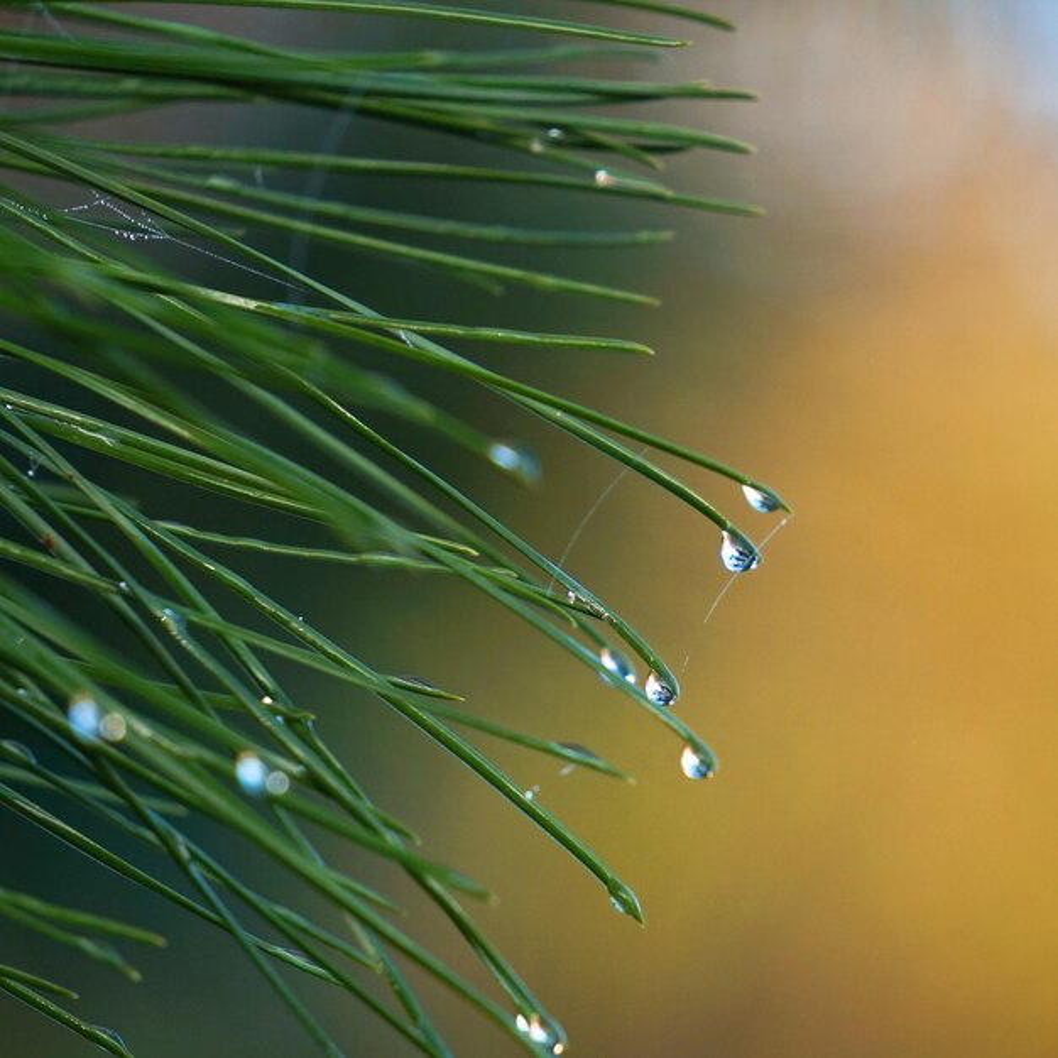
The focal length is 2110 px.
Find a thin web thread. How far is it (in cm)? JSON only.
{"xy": [147, 232], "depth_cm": 16.3}
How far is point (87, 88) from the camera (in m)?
0.149
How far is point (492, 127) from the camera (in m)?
0.140
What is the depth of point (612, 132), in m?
0.140
